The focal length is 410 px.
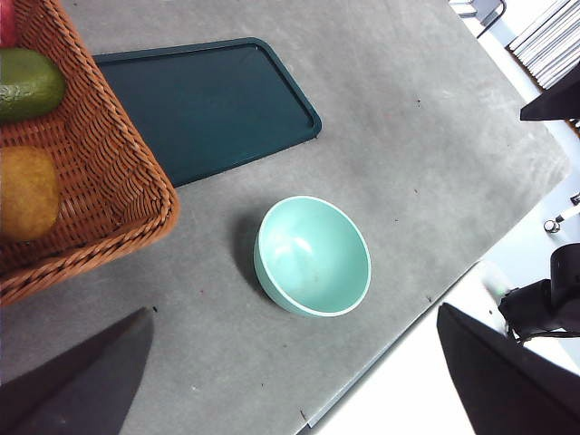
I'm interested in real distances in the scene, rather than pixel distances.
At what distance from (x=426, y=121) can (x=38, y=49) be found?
546mm

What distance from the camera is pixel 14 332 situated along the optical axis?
0.294 m

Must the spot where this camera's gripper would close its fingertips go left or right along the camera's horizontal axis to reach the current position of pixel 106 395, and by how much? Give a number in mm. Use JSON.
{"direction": "left", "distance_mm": 46}

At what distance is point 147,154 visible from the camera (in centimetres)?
33.5

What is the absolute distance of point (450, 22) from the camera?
91.6cm

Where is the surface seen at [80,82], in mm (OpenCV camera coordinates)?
(-184, -116, 352)

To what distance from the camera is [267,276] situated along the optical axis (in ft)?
1.159

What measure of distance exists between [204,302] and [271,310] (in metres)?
0.066

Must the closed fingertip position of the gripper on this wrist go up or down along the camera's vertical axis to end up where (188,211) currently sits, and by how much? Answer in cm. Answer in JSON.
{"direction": "up", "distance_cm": 3.6}

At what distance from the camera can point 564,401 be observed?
72mm

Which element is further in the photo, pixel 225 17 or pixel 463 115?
pixel 463 115

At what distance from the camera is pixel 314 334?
408 millimetres

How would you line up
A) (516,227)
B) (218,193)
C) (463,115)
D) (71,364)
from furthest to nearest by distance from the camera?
(463,115), (516,227), (218,193), (71,364)

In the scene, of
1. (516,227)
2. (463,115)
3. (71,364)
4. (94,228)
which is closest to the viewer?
(71,364)

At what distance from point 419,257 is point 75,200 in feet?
1.287

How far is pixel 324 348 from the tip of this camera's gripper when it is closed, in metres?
0.301

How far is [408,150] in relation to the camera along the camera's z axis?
0.622 metres

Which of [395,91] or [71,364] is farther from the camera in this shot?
[395,91]

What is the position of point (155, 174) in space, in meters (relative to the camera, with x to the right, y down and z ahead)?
(-0.113, -0.035, 0.330)

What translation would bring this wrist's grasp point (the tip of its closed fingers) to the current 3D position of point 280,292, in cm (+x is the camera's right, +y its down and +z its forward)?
(-1.5, 3.4, 22.7)

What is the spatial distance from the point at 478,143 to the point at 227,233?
0.524m

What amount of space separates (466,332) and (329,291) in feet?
1.043

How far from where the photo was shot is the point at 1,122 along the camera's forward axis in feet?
1.064

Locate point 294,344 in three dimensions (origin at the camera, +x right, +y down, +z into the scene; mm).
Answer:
(-3, 121, 393)

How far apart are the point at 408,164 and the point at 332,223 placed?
0.765 feet

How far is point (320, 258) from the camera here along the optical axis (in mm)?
441

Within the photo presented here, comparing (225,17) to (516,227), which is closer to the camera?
(225,17)
